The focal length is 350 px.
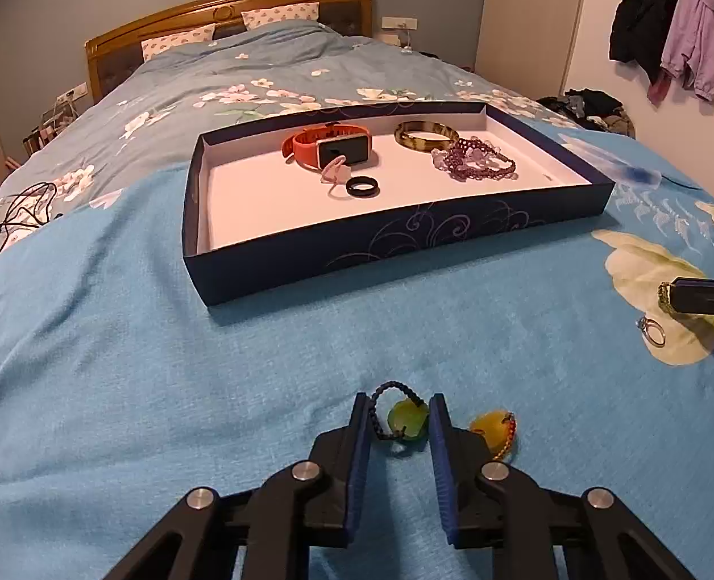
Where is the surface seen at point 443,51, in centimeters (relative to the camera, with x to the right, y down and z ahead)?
(57.1, -178.6, 210.3)

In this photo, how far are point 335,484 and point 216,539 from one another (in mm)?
33

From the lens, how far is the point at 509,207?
0.193 meters

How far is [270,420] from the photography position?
12.6 cm

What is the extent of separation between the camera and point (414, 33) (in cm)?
194.7

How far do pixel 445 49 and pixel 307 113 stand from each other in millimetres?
2515

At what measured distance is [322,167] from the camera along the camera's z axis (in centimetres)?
25.7

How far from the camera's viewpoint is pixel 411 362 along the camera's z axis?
14.3 centimetres

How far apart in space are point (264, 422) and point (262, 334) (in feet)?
0.142

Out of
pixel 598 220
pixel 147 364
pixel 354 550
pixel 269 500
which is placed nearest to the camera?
pixel 269 500

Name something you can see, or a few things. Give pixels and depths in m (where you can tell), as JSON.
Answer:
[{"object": "orange watch", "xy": [326, 147], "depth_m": 0.249}, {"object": "yellow pendant", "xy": [493, 428], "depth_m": 0.111}, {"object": "dark blue tray", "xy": [394, 246], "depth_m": 0.184}, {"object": "black cord", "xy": [407, 420]}, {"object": "black ring", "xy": [362, 186]}, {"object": "bangle", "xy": [427, 134]}]

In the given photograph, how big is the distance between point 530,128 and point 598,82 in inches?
69.37

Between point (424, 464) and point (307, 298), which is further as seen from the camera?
point (307, 298)

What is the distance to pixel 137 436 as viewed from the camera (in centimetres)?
11.7

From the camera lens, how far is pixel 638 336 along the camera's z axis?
0.483ft

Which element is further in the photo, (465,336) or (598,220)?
(598,220)

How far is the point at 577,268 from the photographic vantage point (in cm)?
18.5

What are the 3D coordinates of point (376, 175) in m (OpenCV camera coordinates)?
(0.013, -0.087, 0.256)
